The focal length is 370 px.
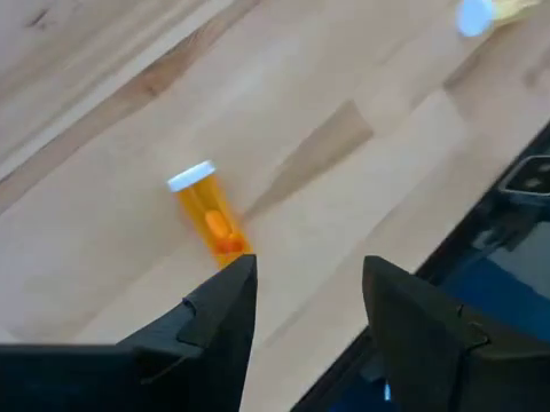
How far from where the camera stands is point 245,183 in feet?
0.79

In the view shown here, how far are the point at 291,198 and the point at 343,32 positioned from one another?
0.12m

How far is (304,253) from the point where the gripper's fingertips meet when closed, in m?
0.15

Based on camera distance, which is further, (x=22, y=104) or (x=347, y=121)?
(x=347, y=121)

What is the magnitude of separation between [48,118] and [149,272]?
104 millimetres

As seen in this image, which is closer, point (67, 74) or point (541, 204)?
point (67, 74)

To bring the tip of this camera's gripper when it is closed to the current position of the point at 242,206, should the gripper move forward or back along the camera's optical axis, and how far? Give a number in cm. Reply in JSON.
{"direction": "forward", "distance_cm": 13.3}

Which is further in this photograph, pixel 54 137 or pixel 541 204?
pixel 541 204

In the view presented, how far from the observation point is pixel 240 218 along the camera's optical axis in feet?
0.80

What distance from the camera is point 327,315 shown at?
10.49 inches

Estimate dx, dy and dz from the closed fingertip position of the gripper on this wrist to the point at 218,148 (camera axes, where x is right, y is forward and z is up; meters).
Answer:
(-0.048, 0.126, 0.056)

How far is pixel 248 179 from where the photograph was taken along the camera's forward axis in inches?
9.54

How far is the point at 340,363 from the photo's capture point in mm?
271

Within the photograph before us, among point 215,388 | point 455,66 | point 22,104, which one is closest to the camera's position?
point 215,388

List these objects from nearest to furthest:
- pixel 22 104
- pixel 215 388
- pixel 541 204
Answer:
1. pixel 215 388
2. pixel 22 104
3. pixel 541 204

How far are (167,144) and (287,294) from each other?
0.13 m

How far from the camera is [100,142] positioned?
215 mm

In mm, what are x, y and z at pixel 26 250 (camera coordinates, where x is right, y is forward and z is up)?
(-138, 208, -25)

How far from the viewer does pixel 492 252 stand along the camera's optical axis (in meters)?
0.29

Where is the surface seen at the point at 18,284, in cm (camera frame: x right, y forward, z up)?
(-14.3, 20.8, -4.4)

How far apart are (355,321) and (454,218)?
0.377 feet

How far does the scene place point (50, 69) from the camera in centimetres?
20.5

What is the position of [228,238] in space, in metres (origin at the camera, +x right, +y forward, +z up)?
(-0.028, 0.231, -0.020)

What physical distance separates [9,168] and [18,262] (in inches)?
2.04

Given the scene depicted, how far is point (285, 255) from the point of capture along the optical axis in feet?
0.83

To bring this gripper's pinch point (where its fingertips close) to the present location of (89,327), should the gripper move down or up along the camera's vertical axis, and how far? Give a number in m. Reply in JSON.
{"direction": "down", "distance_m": 0.052}
